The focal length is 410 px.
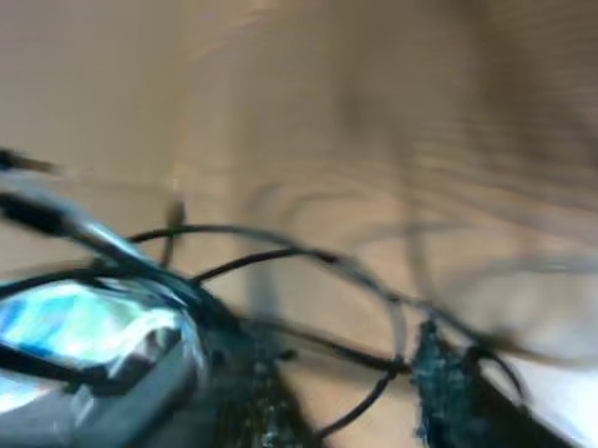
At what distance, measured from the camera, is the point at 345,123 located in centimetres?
30.2

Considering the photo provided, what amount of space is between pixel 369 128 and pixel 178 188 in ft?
2.235

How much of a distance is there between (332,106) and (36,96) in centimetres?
69.8

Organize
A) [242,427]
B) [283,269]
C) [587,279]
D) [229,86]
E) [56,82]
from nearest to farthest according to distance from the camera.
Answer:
[242,427] < [587,279] < [283,269] < [229,86] < [56,82]

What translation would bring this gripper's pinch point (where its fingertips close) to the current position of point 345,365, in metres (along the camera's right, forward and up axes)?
(0.028, 0.203, -0.070)

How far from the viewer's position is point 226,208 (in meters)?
0.575

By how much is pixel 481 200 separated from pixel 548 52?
7.0cm

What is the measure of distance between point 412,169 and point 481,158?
4.9 cm

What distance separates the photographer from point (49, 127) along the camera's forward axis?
79.4 centimetres

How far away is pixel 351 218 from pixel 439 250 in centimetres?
8.8

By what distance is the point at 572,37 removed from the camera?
6.00 inches

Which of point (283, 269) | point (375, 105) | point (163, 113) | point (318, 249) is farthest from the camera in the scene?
point (163, 113)

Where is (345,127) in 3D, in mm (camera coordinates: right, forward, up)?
(36, 302, 73)

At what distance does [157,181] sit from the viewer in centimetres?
89.8

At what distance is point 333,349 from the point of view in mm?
315

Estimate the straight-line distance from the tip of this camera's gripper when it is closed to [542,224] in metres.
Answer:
0.123

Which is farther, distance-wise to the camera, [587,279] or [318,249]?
[318,249]

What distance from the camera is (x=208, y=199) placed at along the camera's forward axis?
0.659 meters

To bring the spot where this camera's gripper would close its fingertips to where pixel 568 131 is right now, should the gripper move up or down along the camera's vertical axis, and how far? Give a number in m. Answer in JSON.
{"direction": "up", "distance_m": 0.072}

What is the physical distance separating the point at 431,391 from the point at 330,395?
0.268 metres

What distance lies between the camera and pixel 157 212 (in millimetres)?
913

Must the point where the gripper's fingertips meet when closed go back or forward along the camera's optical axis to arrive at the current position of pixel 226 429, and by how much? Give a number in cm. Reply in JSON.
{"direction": "back", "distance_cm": 2.2}

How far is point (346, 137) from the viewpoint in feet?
0.984

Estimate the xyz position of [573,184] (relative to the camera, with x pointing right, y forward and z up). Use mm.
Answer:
(109, 152, 16)

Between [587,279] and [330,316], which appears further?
[330,316]

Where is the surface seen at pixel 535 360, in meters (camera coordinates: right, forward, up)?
(0.102, 0.166, -0.059)

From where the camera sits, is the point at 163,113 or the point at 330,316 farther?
the point at 163,113
